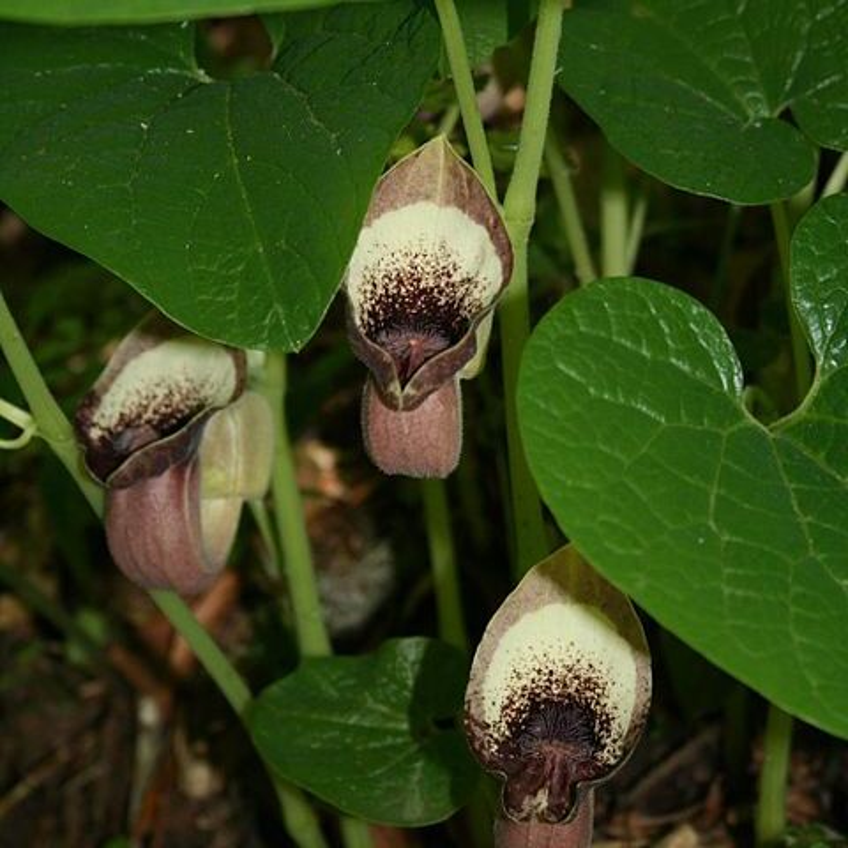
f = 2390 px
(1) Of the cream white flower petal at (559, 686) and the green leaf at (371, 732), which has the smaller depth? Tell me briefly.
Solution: I'd say the cream white flower petal.
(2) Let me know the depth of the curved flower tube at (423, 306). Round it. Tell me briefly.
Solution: Estimated at 30cm.
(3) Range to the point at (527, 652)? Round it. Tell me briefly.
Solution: I'd estimate 30cm.
